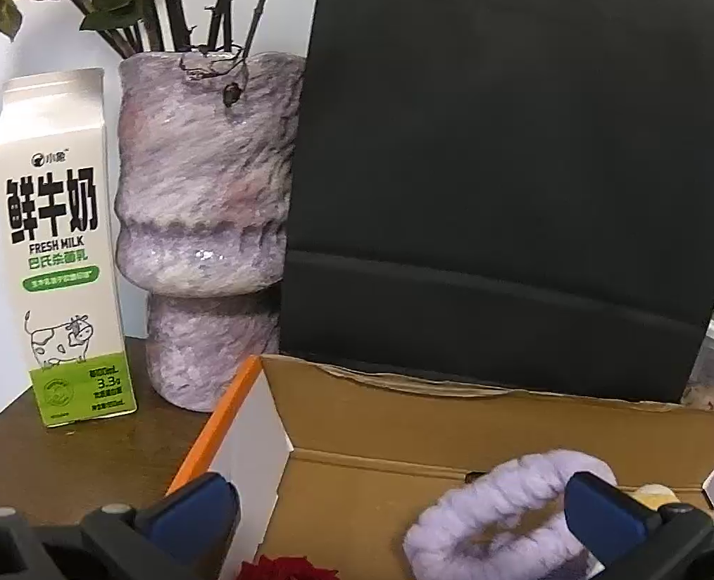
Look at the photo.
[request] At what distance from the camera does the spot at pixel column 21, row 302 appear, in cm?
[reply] Along the camera's viewing axis, the spot at pixel column 21, row 302 is 28.4 centimeters out.
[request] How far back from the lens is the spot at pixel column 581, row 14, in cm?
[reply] The distance from the camera to the spot at pixel column 581, row 14 is 22.9 centimeters.
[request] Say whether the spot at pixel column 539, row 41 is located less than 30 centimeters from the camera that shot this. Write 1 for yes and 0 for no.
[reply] 1
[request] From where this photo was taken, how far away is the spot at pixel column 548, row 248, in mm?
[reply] The estimated depth of the spot at pixel column 548, row 248 from the camera is 272 millimeters.
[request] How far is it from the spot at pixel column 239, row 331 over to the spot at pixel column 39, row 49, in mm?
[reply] Taking depth into account, the spot at pixel column 239, row 331 and the spot at pixel column 39, row 49 are 359 millimeters apart.
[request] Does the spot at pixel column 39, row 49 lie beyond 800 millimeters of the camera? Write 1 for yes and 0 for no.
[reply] 0
